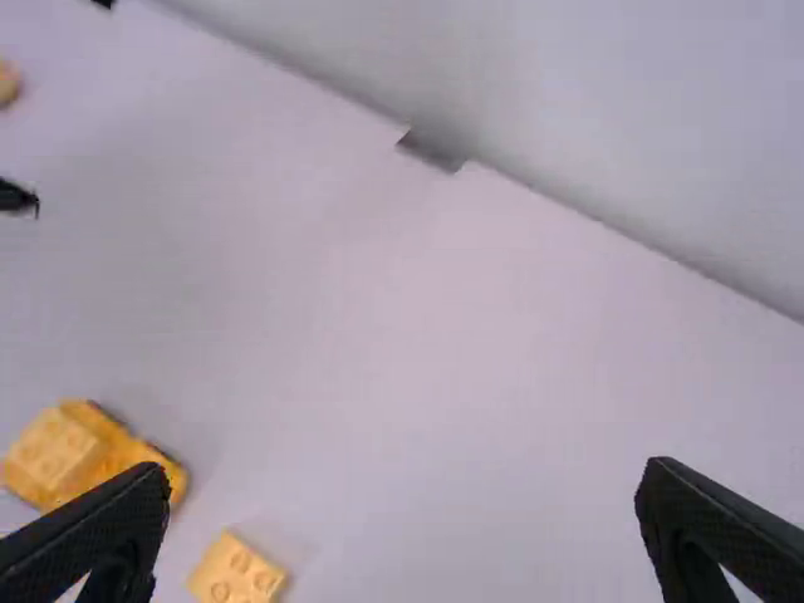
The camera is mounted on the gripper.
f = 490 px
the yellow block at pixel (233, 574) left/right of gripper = left
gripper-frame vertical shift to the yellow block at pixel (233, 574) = down 16.6 cm
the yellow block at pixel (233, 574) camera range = 25.7 cm
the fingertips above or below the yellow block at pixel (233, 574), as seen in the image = above
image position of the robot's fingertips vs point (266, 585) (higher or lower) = higher
